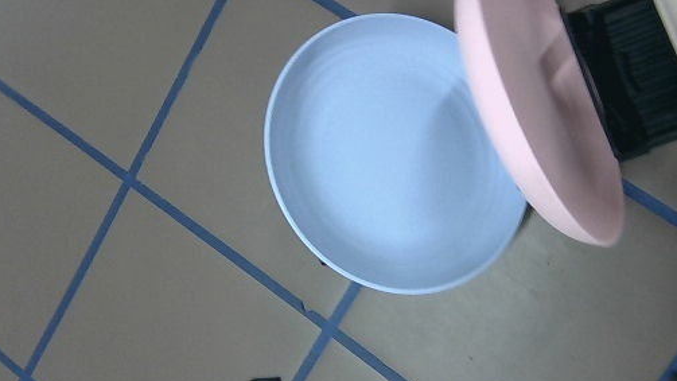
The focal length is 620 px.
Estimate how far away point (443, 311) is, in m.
0.507
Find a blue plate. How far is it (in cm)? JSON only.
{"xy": [393, 185], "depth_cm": 47.3}
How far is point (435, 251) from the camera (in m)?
0.460
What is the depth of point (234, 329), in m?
0.556
